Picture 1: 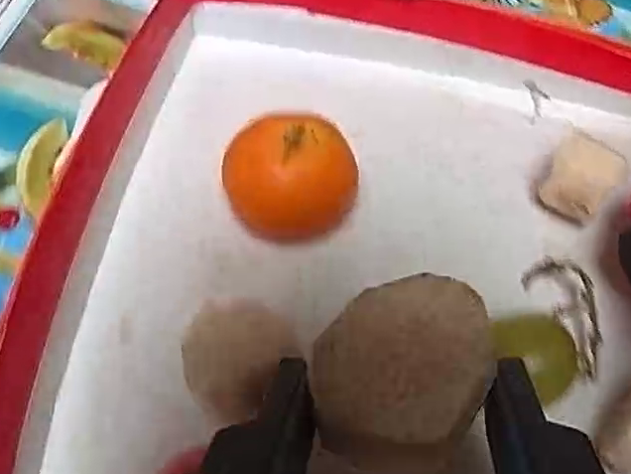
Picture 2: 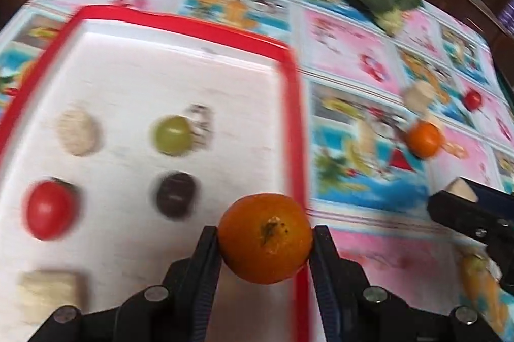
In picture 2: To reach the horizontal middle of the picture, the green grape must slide right.
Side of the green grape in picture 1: right.
